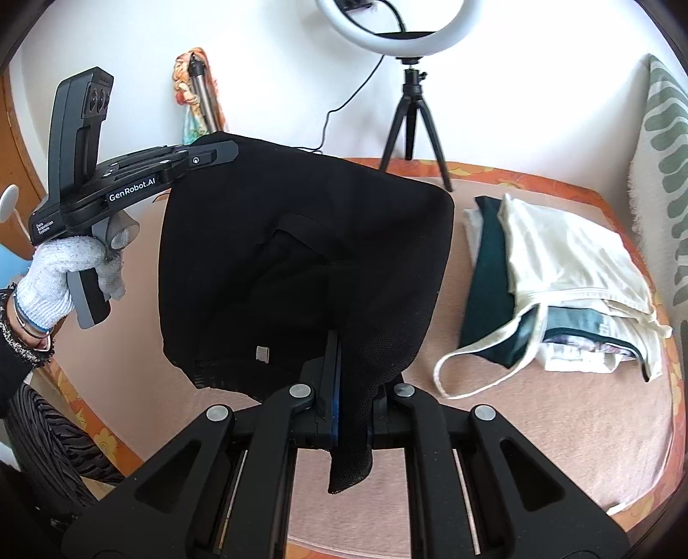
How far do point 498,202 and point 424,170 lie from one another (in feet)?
0.714

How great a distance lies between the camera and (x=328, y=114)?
0.466 m

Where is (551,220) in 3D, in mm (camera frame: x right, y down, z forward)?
(232, -60, 230)

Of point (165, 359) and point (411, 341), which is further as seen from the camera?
point (165, 359)

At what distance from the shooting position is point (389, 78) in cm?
38.5

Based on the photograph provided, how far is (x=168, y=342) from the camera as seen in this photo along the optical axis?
0.173 m

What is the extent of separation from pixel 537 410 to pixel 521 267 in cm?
13.2

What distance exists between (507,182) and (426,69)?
26.2cm

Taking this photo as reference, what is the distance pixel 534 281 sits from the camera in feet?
0.621

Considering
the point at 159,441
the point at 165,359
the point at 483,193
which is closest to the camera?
the point at 159,441

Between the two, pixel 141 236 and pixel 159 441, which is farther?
pixel 141 236

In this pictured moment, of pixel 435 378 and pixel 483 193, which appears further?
pixel 483 193

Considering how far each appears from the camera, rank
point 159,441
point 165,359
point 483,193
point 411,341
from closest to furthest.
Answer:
point 411,341, point 159,441, point 165,359, point 483,193

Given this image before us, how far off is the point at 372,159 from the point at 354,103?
0.125 meters

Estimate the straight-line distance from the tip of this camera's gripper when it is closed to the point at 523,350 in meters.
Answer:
0.151

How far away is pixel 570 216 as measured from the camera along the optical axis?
232 mm

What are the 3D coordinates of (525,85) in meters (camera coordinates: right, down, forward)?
(0.331, -0.347, 0.310)

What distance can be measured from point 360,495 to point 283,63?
24.89 inches

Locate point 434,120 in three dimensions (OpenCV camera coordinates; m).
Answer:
(0.168, -0.294, 0.428)

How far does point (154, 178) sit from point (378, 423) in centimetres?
16.2

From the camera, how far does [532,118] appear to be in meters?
0.353

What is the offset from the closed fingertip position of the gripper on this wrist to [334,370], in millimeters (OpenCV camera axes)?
(-5, -3, -42)

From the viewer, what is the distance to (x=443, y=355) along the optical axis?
0.210 metres

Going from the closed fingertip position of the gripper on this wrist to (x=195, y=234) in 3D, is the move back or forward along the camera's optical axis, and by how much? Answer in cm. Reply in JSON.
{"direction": "forward", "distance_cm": 4.0}

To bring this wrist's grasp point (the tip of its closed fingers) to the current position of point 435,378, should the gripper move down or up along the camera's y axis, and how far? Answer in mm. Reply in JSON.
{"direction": "down", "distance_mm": 50}

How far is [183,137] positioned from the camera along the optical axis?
455 millimetres

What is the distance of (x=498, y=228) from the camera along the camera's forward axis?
0.247 m
